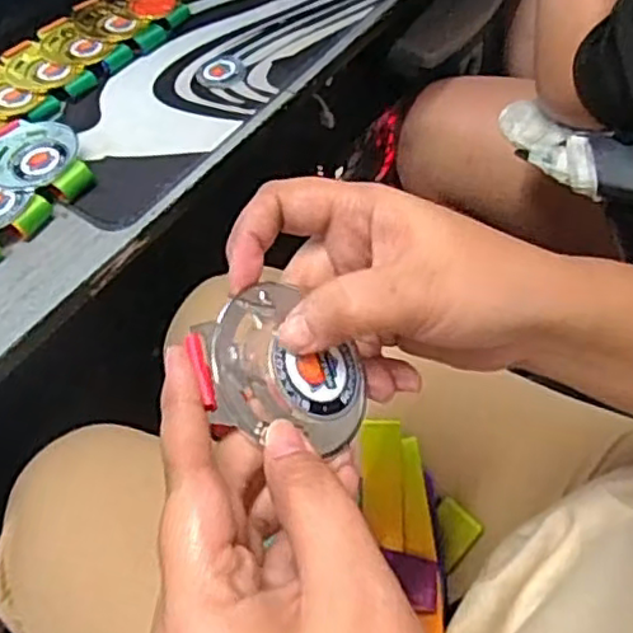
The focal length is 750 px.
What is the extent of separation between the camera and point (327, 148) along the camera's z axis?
776 millimetres

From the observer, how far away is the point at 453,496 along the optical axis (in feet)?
1.600

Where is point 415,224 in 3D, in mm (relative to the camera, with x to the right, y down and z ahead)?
(38, -37, 289)

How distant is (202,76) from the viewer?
0.572 m

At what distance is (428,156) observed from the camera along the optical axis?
2.414 feet

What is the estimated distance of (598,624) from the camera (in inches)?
13.19

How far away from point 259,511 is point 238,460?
2.1 cm

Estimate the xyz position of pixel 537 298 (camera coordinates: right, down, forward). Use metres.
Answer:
(0.081, -0.009, 0.286)

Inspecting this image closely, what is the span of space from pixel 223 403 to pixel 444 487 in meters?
0.260

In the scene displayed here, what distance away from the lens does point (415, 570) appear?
1.556 feet

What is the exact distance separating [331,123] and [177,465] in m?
0.572

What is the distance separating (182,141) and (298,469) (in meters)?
0.347

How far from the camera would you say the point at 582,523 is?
422 millimetres

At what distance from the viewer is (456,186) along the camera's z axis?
0.742m

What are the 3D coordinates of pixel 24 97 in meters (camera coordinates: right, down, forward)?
(-0.228, -0.171, 0.555)

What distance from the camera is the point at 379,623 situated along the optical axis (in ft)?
0.726

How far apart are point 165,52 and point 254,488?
1.443ft
